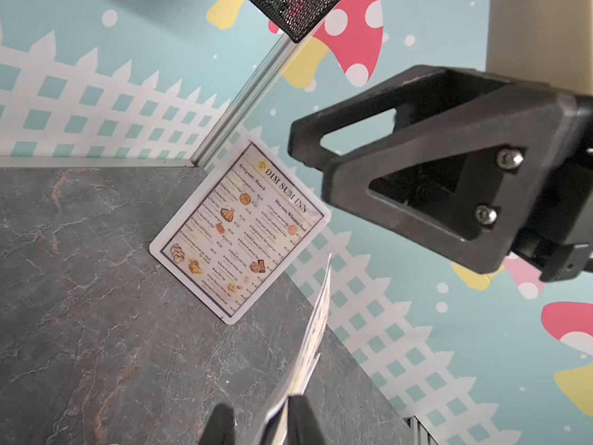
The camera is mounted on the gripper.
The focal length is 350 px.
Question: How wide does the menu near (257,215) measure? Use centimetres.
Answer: 14.3

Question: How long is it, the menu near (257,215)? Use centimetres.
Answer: 20.2

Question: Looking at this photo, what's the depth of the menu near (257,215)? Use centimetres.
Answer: 49.9

